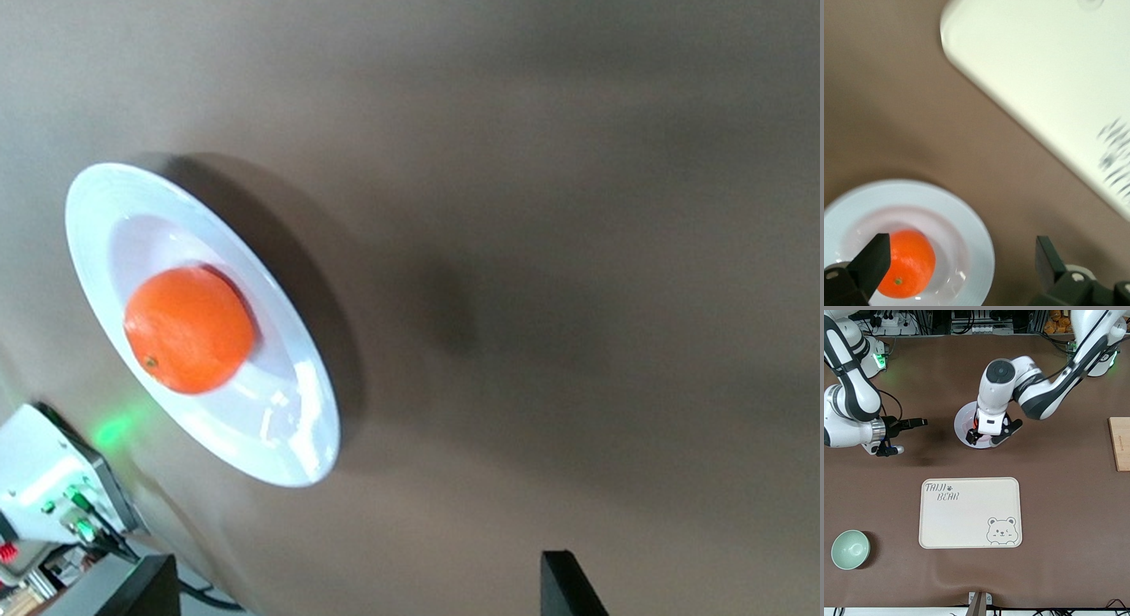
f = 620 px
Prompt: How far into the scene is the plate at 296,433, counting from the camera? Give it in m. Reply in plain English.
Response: From the lens, the plate at 296,433 is about 0.370 metres away.

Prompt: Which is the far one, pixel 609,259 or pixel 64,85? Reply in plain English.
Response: Between pixel 64,85 and pixel 609,259, the one that lies farther from the camera is pixel 64,85.

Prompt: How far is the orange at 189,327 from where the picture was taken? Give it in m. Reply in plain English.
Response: The orange at 189,327 has a depth from the camera of 0.330 metres.

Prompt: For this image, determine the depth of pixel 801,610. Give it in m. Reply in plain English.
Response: Pixel 801,610 is at a depth of 0.246 metres.

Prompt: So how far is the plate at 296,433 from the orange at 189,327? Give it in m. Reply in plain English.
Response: Straight-line distance, the plate at 296,433 to the orange at 189,327: 0.091 metres.

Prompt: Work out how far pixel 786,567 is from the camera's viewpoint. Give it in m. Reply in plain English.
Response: The depth of pixel 786,567 is 0.240 metres.

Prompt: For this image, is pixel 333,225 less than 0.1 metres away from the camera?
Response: no

